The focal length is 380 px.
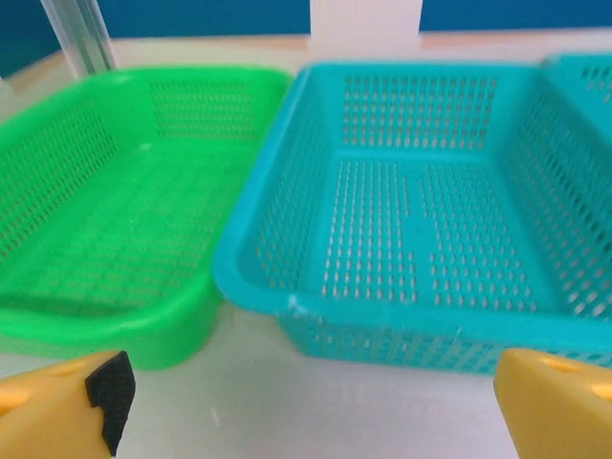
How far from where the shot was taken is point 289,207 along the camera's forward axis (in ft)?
0.938

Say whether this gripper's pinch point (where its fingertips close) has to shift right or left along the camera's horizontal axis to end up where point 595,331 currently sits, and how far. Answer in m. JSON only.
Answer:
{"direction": "right", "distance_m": 0.119}

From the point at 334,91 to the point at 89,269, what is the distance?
316 millimetres

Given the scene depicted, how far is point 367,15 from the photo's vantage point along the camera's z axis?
1.380 ft

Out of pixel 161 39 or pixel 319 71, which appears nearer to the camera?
pixel 319 71

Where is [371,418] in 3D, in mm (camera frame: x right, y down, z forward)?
(40, 117, 231)

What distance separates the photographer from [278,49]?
17.83 inches

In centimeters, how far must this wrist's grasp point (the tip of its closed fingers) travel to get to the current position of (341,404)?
16.5

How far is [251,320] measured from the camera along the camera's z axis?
0.944 ft

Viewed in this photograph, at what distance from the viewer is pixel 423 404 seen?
0.773ft

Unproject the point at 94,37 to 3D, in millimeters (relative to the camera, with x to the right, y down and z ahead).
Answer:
(-258, -232, 452)

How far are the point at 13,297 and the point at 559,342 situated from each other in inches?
14.89

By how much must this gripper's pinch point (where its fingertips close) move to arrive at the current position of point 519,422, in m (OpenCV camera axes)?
(0.047, 0.009, -0.009)

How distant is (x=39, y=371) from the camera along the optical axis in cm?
8.0

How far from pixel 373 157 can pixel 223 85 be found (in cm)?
20.0

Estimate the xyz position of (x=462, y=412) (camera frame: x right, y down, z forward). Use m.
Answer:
(0.096, 0.114, 0.231)

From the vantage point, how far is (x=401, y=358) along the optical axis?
23.8 centimetres

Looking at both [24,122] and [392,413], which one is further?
[24,122]

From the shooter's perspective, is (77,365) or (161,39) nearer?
(77,365)

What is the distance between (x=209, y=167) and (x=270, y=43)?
16.6 cm

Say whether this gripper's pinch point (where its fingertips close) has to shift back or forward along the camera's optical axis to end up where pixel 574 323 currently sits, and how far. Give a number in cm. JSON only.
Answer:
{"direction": "forward", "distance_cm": 6.4}

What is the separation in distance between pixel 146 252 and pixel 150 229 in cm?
3.4

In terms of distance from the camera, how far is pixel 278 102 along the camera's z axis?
448 millimetres

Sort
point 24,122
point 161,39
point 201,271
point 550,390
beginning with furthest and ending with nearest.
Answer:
point 161,39 > point 24,122 > point 201,271 > point 550,390

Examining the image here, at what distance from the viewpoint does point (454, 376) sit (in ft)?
0.814

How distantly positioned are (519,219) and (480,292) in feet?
0.341

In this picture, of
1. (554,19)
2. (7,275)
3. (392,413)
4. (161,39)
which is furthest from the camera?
(161,39)
